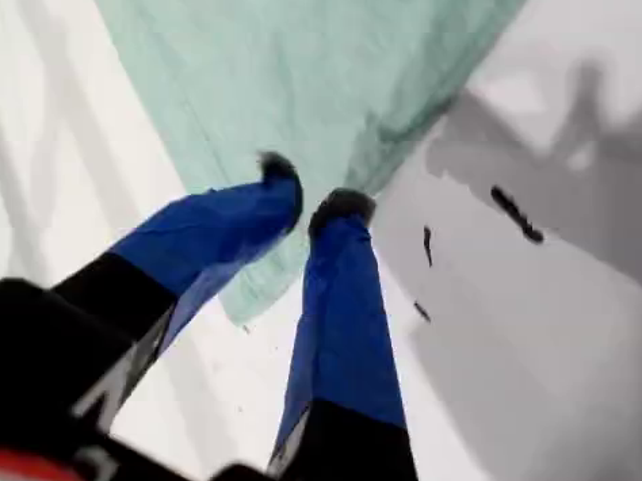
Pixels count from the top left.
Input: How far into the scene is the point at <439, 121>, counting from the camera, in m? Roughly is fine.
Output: about 0.17 m
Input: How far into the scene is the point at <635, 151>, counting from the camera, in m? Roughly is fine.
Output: about 0.14 m
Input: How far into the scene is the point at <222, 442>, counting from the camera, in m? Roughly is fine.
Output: about 0.29 m
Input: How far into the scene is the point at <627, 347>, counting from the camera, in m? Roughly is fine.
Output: about 0.15 m
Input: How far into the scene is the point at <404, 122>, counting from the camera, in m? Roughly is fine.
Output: about 0.18 m
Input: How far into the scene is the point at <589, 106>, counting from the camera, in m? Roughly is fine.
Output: about 0.14 m
